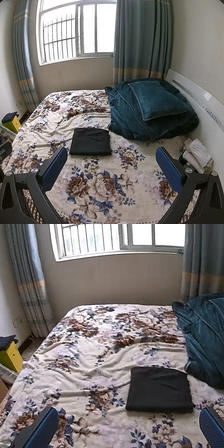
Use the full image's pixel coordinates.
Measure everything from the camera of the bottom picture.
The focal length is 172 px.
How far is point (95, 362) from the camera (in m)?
0.930
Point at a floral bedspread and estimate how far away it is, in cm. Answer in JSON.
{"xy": [99, 435], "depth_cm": 61.7}
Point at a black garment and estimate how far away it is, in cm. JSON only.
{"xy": [159, 390], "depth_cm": 77.3}
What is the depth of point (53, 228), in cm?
129.6
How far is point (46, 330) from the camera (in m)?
1.877
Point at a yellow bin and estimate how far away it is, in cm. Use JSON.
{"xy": [7, 354], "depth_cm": 129.0}
